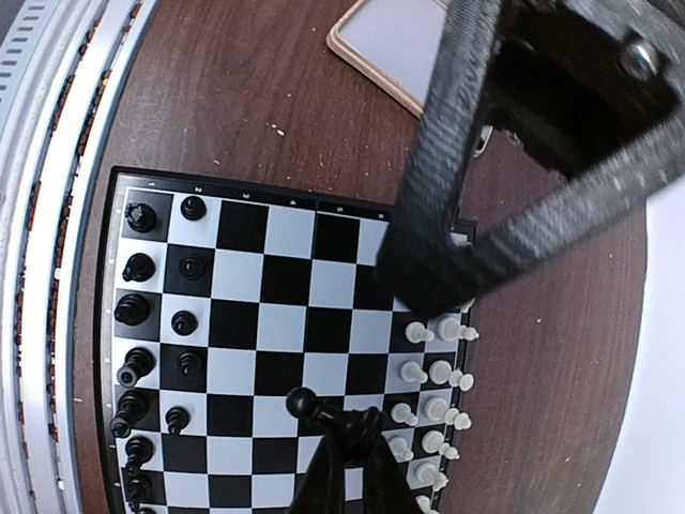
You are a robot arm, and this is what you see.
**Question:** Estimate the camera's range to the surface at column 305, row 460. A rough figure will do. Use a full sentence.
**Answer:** Along the camera's viewing axis, the surface at column 305, row 460 is 23 cm out.

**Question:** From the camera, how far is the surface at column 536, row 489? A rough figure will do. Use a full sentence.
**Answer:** The surface at column 536, row 489 is at a depth of 35 cm.

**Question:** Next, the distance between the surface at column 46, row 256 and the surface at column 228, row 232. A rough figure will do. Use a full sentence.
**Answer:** Taking depth into account, the surface at column 46, row 256 and the surface at column 228, row 232 are 14 cm apart.

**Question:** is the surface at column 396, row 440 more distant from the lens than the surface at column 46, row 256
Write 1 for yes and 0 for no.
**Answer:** 1

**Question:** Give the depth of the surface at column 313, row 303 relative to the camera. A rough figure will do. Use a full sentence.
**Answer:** From where the picture was taken, the surface at column 313, row 303 is about 24 cm away.

